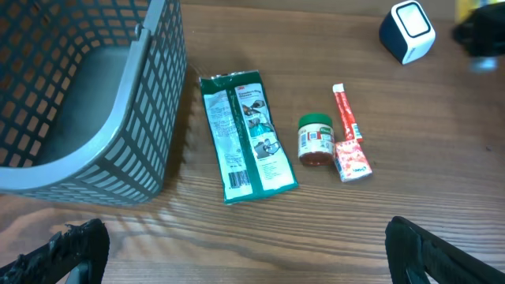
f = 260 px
Input: Is the teal packet @ (x=255, y=165) more than 200 millimetres in width?
Output: No
Input: Need depth of the teal packet @ (x=255, y=165) from the camera. (Unit: millimeters) Number only.
Output: 486
Input: How far is the barcode @ (x=239, y=177) from where the picture was taken, in millimeters? Number only.
Output: 474
